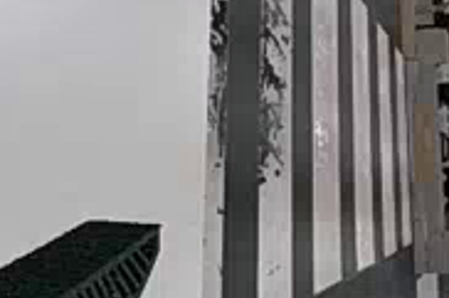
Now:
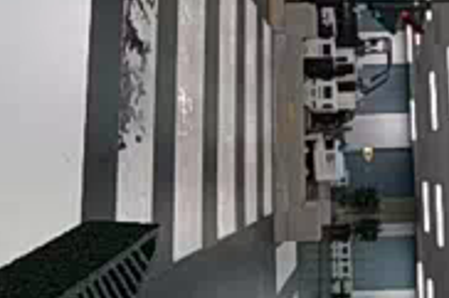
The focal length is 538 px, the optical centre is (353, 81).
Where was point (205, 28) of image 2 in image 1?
[339, 60]
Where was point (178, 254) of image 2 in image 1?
[319, 286]
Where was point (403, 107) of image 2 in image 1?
out of view
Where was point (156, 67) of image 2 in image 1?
[292, 102]
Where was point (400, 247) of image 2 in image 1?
out of view
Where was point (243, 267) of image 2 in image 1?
out of view
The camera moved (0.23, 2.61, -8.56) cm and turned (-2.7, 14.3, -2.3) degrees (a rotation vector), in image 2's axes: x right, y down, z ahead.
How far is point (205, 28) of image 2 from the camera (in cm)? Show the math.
In image 1: (339, 60)
Lens distortion: small
With the camera's turn undone = (339, 60) rotated by (2.7, -14.3, 2.3) degrees = (202, 30)
Shift in x = 202 - 205 = -3 px, too small to triangulate
Depth by eye: about 385.2 cm
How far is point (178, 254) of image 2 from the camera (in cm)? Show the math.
In image 1: (319, 286)
Lens distortion: small
With the camera's turn undone = (319, 286) rotated by (2.7, -14.3, 2.3) degrees = (173, 262)
Shift in y = 262 - 254 = 8 px, too small to triangulate
Depth by eye: about 312.9 cm
